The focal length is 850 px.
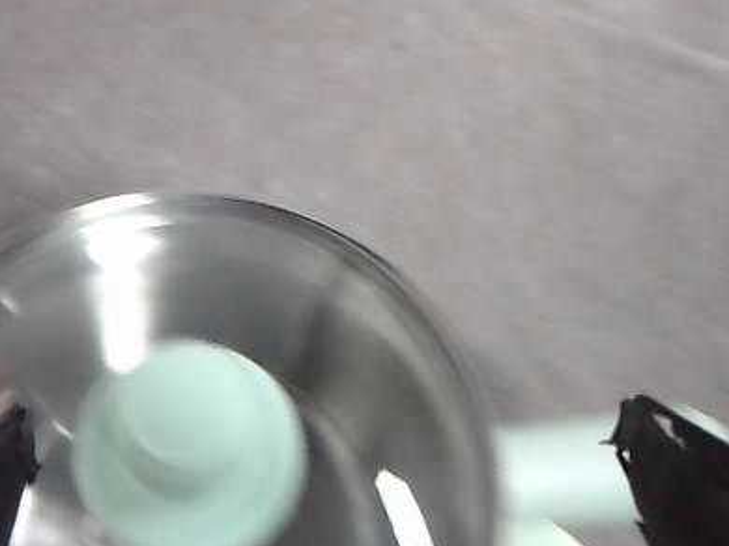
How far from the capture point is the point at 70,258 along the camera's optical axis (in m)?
0.233

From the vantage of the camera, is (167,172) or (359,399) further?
(167,172)

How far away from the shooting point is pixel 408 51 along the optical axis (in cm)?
49.6

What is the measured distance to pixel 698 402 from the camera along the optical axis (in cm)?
41.0

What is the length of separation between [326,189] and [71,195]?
0.127 meters

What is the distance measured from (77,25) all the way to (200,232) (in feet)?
0.922

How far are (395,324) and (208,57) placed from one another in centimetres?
28.6

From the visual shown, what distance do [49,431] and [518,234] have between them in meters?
0.274

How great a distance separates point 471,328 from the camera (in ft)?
1.348

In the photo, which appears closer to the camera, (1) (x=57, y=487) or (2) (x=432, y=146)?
(1) (x=57, y=487)

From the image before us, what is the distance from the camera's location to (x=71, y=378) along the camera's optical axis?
240 millimetres

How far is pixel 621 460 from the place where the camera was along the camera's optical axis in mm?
127

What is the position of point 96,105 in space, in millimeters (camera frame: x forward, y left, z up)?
(438, 141, 88)

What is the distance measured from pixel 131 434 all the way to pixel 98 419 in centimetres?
1.4

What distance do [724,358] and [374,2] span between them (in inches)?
11.02

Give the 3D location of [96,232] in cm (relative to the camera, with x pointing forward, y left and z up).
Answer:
(23.3, 7.5, 1.1)

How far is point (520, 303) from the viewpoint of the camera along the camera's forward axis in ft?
1.387

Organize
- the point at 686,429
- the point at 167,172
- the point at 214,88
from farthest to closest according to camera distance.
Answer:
the point at 214,88
the point at 167,172
the point at 686,429

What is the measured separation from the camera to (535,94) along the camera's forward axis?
495 mm

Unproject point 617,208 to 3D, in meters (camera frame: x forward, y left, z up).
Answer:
(0.462, -0.136, 0.035)

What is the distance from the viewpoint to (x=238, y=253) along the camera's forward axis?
23.9 cm

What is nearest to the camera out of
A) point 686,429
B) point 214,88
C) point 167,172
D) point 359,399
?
point 686,429

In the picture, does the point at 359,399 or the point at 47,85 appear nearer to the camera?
the point at 359,399
